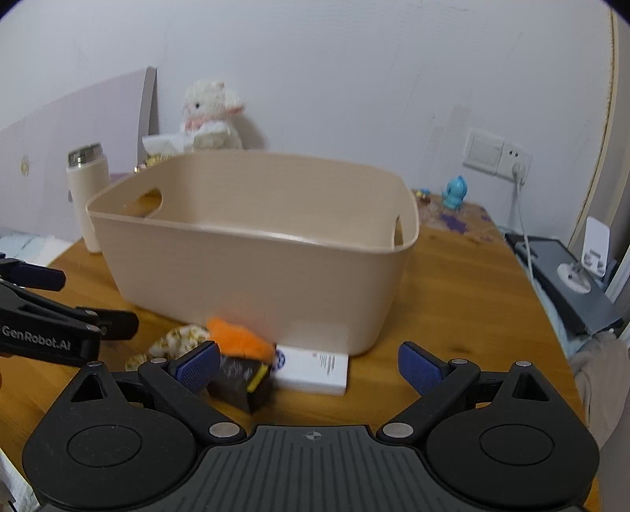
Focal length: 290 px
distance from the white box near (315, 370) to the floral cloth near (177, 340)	11.2 cm
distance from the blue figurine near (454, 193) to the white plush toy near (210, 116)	50.7 cm
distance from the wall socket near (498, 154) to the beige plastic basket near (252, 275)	60.5 cm
